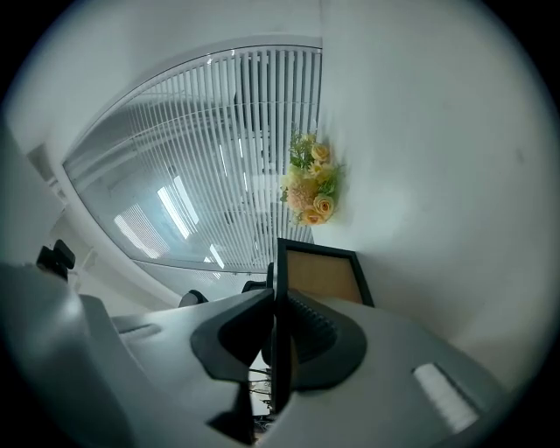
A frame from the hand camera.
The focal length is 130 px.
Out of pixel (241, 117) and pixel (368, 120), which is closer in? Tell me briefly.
It looks like pixel (368, 120) is nearer.
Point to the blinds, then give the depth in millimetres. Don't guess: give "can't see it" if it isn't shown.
(219, 174), 451 mm
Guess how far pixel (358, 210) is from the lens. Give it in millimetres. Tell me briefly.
About 167 mm.
